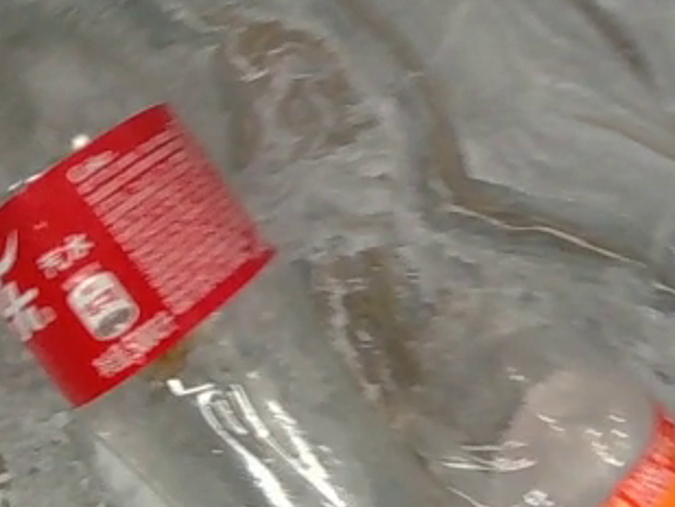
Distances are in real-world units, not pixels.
(1) If I drew a straight line from the point at (405, 322) to the point at (379, 223), how long would it be?
Solution: 3.2 centimetres.
(2) Say the depth of the point at (569, 92).
Solution: 30.2 centimetres.
(3) What's the distance to the point at (379, 223) from the camera position?
Solution: 27.0 centimetres.
(4) Tell me: the point at (5, 42) or the point at (405, 322), which is nearer the camera?
Solution: The point at (5, 42).
(5) How far is the point at (357, 197) from me, looking through this camera?
Solution: 26.9 centimetres.
